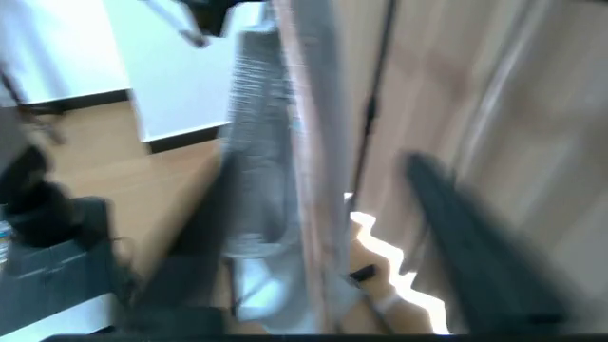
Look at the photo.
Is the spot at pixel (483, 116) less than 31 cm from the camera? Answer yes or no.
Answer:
No
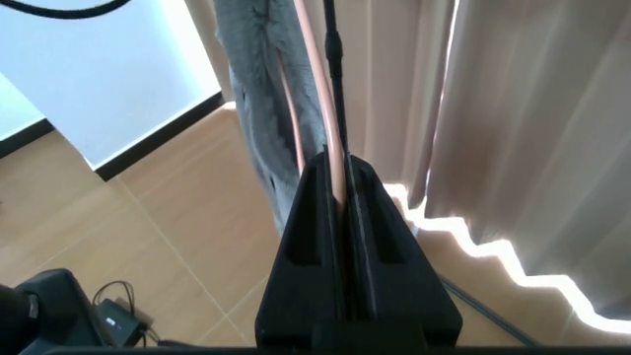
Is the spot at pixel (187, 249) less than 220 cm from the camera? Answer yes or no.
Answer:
Yes
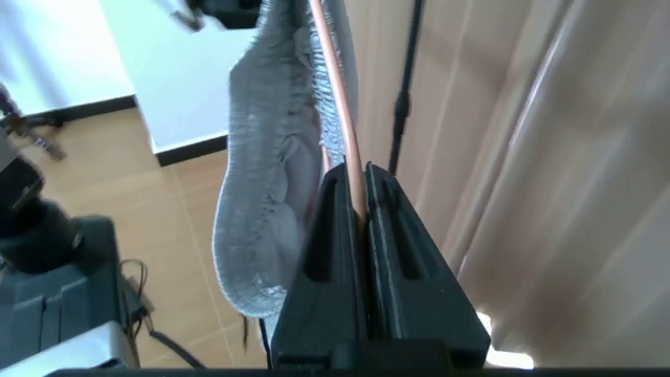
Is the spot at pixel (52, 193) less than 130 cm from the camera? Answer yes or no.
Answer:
No
